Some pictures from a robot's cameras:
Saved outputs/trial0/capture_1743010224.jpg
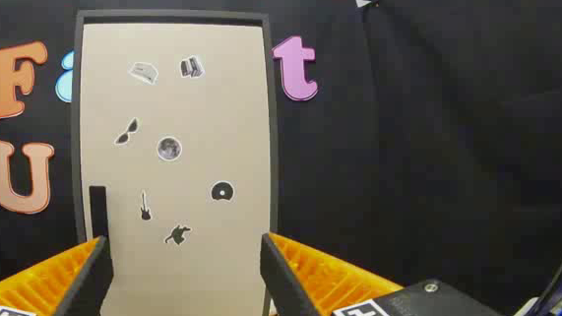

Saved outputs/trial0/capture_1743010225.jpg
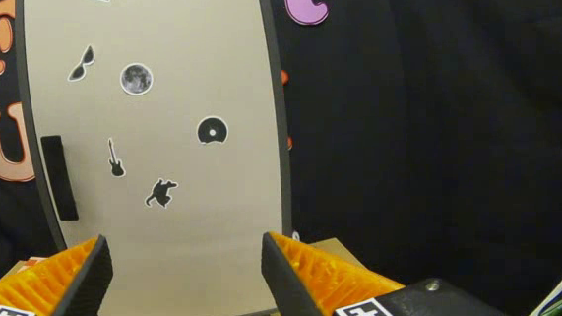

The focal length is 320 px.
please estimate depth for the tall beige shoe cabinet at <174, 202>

36.8cm

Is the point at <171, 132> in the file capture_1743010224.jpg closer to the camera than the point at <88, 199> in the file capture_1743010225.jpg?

no

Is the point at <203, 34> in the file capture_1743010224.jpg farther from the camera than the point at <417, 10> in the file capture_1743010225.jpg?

no

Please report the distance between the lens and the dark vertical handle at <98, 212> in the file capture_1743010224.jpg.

47.6cm

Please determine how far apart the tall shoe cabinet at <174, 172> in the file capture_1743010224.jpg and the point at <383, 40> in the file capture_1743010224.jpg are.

104.6cm

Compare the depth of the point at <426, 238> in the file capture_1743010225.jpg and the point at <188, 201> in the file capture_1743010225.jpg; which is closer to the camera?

the point at <188, 201> in the file capture_1743010225.jpg

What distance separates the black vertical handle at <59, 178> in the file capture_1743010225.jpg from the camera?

30.9cm

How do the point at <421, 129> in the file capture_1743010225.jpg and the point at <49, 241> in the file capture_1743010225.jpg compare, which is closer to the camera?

the point at <49, 241> in the file capture_1743010225.jpg

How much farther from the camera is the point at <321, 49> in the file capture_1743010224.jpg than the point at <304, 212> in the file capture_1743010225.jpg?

18.7cm

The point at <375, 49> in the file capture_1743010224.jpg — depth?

122.2cm

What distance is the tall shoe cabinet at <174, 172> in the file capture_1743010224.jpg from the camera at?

52.9cm

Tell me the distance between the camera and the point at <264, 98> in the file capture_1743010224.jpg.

57.9cm

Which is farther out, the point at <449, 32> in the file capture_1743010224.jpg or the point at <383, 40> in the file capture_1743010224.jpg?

the point at <383, 40> in the file capture_1743010224.jpg

